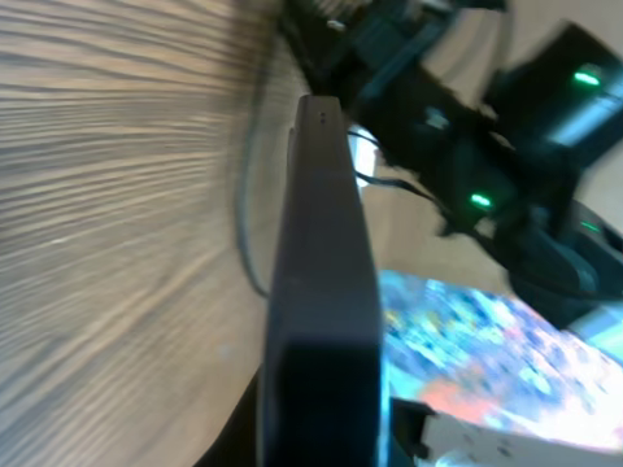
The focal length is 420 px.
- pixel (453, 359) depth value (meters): 0.997
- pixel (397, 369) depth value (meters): 1.058
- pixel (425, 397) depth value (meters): 1.055
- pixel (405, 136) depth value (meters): 0.268
